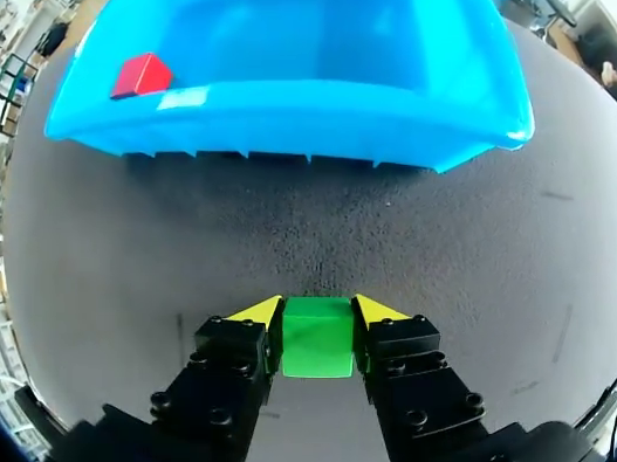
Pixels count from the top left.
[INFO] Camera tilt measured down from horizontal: 85 deg
